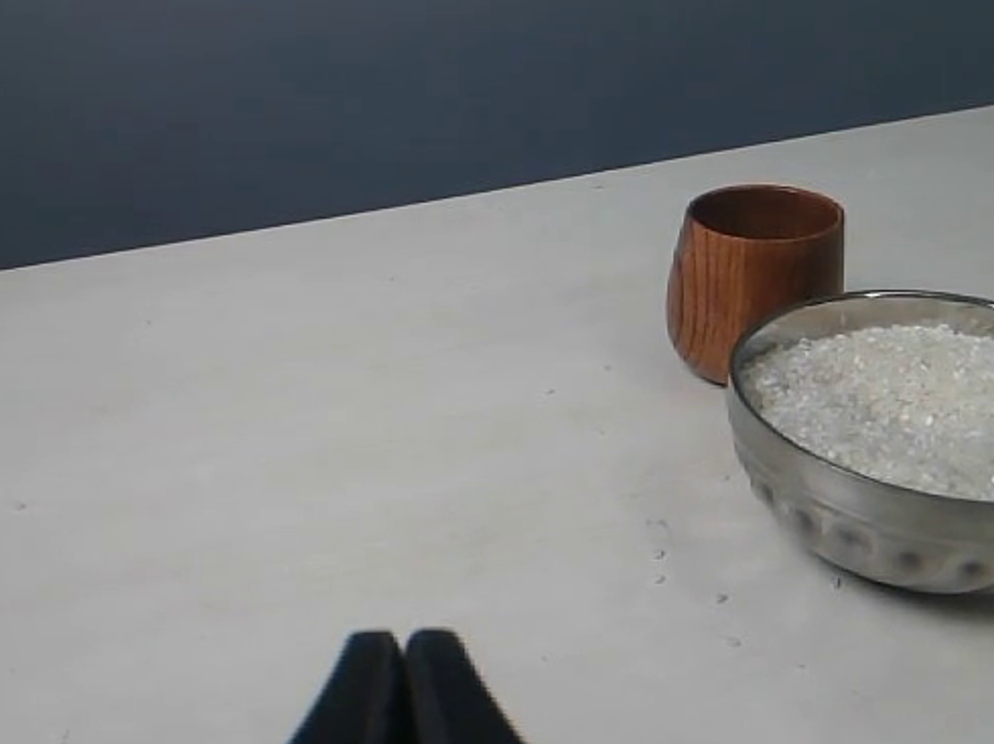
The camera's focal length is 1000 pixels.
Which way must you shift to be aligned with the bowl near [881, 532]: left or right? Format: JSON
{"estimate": "right"}
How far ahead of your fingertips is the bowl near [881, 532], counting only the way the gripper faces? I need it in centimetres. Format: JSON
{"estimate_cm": 18.6}
